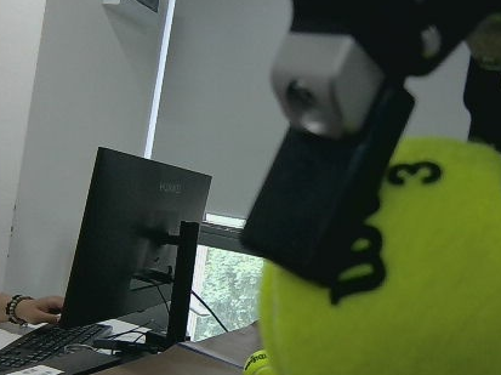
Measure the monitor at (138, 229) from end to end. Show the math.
Physical span ≈ 31.9 cm
Edges: (124, 318), (150, 160)
Apparent span = √((150 − 124)² + (318 − 160)²) = 160 px
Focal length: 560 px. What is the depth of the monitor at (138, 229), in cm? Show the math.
Depth = focal length × physical span ÷ apparent span = 560 × 31.9 ÷ 160 = 111.7 cm
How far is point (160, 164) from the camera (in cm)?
115.1
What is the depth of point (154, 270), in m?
1.21
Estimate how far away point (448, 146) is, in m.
0.11
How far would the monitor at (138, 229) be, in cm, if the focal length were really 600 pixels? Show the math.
Depth = focal length × physical span ÷ apparent span = 600 × 31.9 ÷ 160 = 119.6 cm
